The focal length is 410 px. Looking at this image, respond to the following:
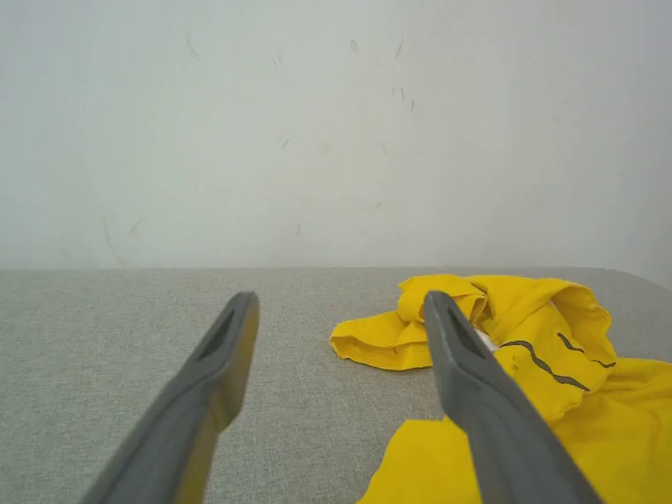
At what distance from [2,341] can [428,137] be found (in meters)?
0.535

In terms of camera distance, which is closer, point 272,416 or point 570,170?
point 272,416

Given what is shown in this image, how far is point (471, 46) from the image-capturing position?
54.9cm

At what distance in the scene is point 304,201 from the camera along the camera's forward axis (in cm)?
59.7

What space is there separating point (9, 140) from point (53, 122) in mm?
55

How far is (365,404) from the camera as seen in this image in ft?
0.900

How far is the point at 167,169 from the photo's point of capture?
1.755ft

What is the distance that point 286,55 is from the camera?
50.4 centimetres

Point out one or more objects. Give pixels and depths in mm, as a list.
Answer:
- scuffed white wall (241, 105): 520 mm

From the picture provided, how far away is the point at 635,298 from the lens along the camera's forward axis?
1.653ft

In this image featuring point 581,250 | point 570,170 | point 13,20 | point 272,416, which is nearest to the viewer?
point 272,416

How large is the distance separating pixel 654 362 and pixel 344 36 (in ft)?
1.577

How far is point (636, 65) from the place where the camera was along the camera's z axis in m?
0.620

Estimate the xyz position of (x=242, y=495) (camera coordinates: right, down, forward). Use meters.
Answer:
(-0.049, 0.126, 0.212)

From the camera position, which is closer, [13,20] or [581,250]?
[13,20]

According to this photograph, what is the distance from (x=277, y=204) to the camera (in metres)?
0.589

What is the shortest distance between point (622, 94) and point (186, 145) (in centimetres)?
68.7

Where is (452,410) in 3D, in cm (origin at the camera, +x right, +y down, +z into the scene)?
(2.3, 3.2, 8.1)
